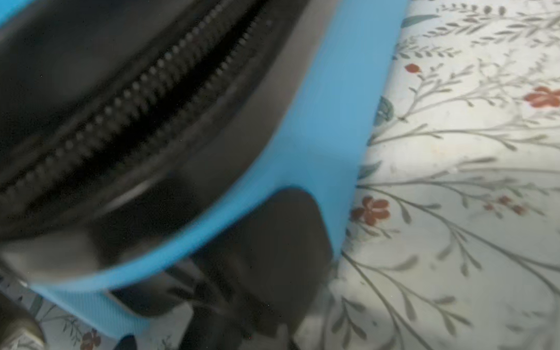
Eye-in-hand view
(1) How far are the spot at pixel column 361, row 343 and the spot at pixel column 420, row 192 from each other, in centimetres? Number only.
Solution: 6.8
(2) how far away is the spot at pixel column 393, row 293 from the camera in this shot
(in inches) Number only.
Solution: 5.9
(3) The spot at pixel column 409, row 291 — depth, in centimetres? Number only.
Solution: 14.9
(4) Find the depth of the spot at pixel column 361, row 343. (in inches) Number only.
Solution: 5.6
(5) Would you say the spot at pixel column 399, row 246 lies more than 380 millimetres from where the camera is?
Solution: No
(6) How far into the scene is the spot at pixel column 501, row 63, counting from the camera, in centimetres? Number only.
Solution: 20.5
